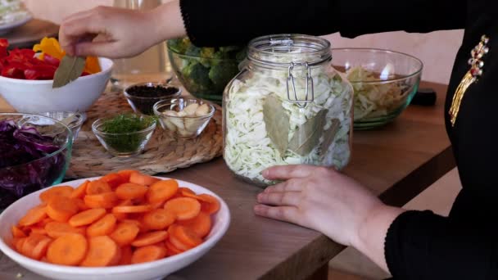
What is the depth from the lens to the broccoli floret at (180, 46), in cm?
143.4
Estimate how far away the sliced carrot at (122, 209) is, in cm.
82.2
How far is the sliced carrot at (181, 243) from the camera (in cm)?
78.4
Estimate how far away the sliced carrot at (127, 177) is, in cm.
92.5
